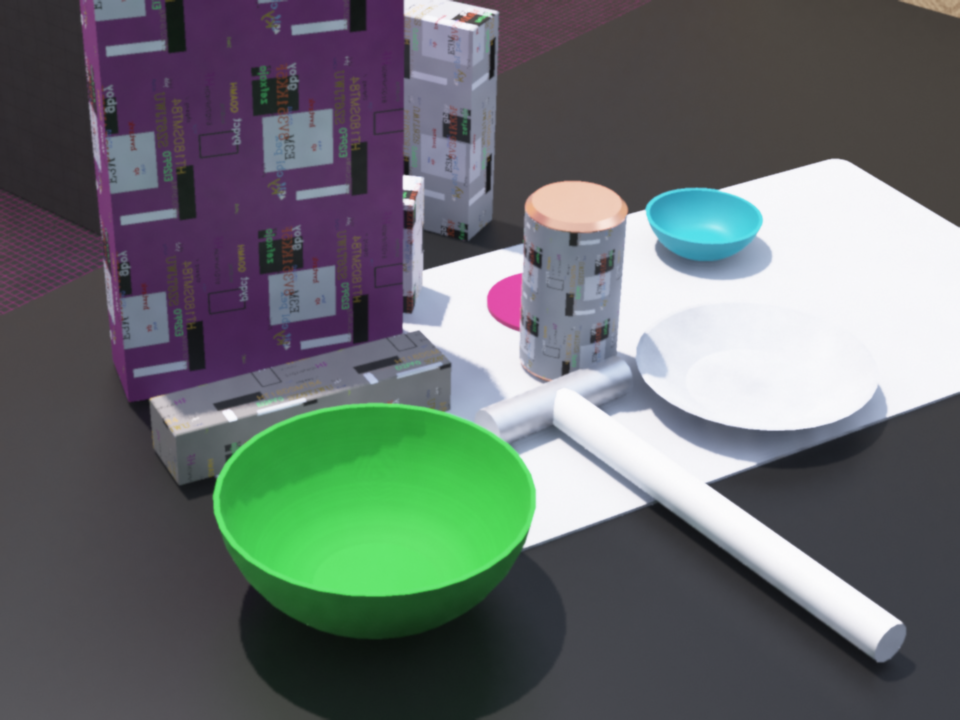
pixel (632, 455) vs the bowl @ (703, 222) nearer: pixel (632, 455)
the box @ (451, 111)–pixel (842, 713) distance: 0.57 m
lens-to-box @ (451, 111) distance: 1.38 m
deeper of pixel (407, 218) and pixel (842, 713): pixel (407, 218)
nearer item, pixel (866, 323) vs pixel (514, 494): pixel (514, 494)
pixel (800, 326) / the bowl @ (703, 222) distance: 0.17 m
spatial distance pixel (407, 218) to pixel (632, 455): 0.25 m
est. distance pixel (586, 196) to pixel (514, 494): 0.24 m
